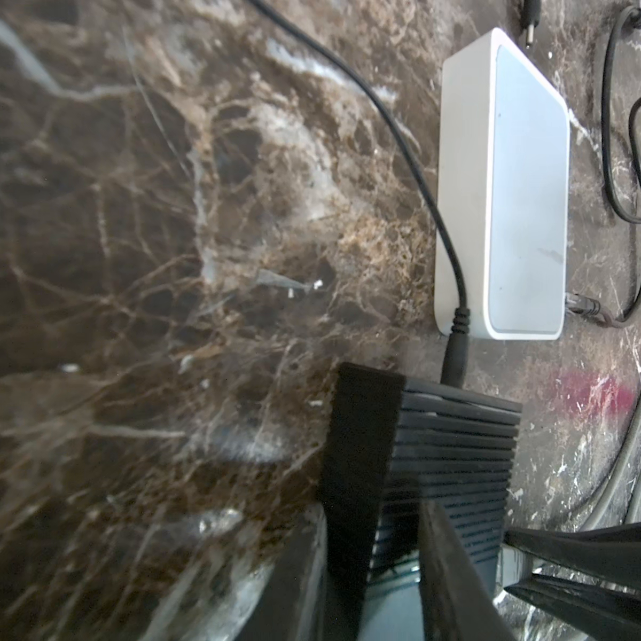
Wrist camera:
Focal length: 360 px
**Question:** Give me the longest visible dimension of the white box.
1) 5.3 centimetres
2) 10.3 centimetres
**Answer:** 2

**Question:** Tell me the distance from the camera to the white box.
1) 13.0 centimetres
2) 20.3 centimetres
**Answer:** 1

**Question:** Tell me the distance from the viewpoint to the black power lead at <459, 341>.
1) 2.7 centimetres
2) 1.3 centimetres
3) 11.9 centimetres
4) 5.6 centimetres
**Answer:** 3

